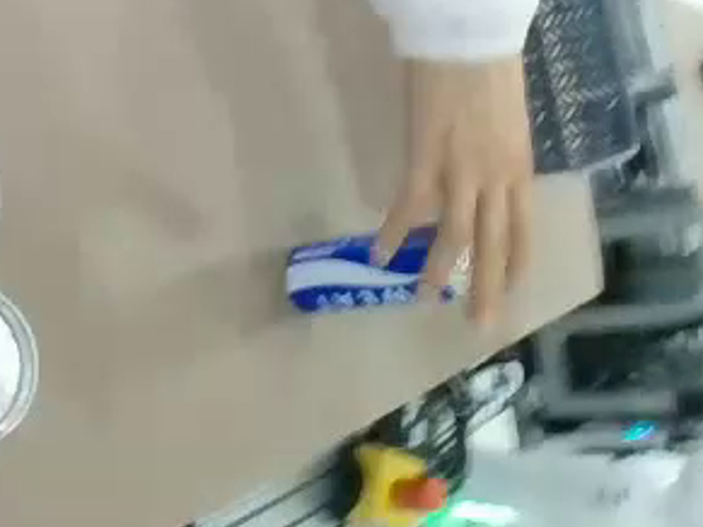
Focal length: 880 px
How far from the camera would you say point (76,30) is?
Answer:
0.499 m
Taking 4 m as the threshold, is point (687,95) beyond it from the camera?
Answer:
no
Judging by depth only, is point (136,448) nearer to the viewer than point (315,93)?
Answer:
yes
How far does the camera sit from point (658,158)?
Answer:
3.116 m
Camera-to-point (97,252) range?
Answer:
0.497 m
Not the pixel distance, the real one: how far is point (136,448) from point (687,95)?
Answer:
2.301 m
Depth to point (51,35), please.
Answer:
0.485 m
